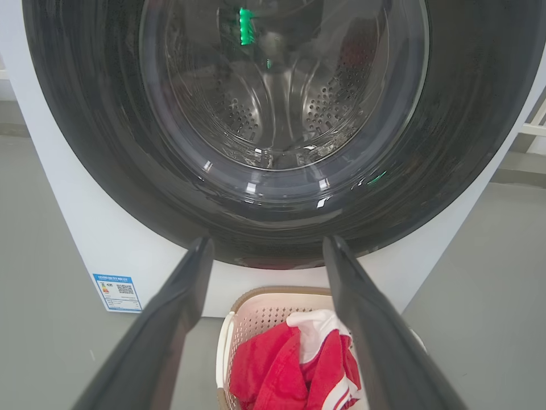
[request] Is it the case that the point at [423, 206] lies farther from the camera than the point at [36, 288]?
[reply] no
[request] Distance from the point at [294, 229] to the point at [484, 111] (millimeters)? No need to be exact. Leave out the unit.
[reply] 266
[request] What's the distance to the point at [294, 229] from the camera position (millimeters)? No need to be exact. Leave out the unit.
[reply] 410
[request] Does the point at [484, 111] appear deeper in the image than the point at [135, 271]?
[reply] no
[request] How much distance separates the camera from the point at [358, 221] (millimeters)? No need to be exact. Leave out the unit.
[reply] 404
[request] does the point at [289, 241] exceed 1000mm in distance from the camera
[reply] no
